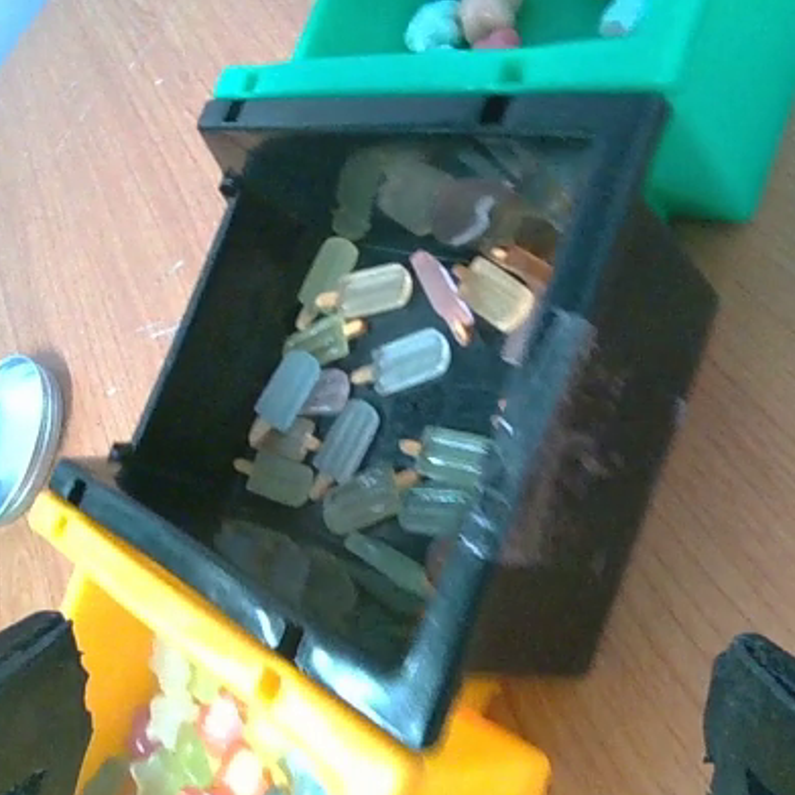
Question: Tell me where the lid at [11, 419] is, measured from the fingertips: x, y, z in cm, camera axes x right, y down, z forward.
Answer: (-19.5, -1.8, 30.8)

